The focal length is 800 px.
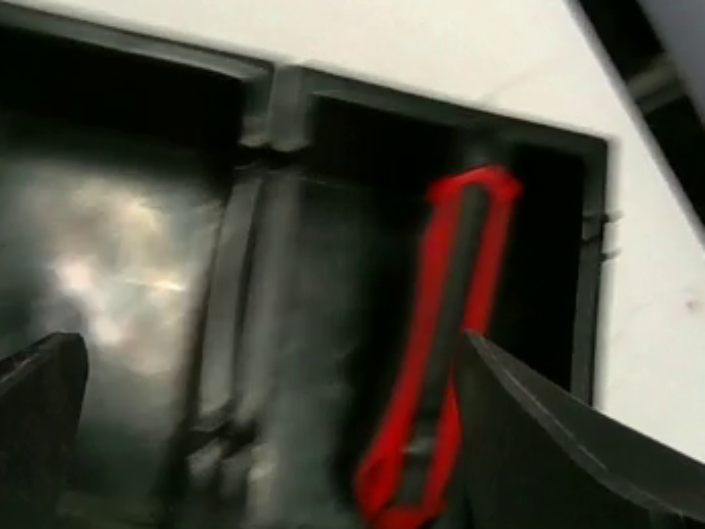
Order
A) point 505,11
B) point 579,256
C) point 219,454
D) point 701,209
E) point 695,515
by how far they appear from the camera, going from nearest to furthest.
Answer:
point 695,515
point 219,454
point 579,256
point 505,11
point 701,209

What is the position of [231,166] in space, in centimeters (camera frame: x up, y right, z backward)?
(3.1, -3.9, -25.5)

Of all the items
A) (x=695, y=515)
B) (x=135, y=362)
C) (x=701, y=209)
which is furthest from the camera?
(x=701, y=209)

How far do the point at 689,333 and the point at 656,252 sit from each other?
40 millimetres

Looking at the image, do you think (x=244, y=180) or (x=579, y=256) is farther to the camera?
(x=579, y=256)

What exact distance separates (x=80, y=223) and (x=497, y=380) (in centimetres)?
23.1

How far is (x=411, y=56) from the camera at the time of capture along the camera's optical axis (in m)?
0.363

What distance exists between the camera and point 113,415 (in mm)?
298

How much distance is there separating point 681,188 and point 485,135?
0.517 ft

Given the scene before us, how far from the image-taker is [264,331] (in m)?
0.241

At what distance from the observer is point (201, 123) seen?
0.973 feet

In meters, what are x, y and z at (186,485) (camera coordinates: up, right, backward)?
(-0.065, -0.049, -0.232)

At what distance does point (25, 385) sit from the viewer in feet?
0.384

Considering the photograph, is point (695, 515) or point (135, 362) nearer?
point (695, 515)

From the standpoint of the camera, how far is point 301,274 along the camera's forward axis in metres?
0.329

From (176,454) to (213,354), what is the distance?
0.268ft

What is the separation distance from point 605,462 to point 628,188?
0.312 m

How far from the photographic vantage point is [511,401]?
0.113 meters

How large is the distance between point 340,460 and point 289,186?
0.122 metres

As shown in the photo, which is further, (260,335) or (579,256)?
(579,256)

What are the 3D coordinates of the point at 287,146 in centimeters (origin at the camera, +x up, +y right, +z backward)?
(3.8, -2.1, -25.5)

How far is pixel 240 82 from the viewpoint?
0.842 ft

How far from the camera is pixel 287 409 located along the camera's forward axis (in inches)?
12.49
